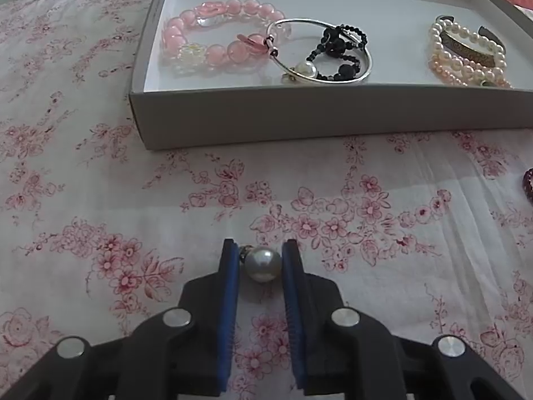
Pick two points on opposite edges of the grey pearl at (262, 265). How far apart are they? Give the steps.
Physical size: about 1.3 cm
Endpoints: (262, 246), (262, 283)
Size in the image = 283 - 246 = 37 px
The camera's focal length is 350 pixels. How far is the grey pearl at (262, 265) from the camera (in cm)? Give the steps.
Distance = focal length * physical size / size in the image = 350 * 1.3 / 37 = 12.3 cm
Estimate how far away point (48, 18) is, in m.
0.266
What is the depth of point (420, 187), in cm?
15.1
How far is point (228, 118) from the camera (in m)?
0.148
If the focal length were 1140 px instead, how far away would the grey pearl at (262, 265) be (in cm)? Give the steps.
Distance = focal length * physical size / size in the image = 1140 * 1.3 / 37 = 40.1 cm
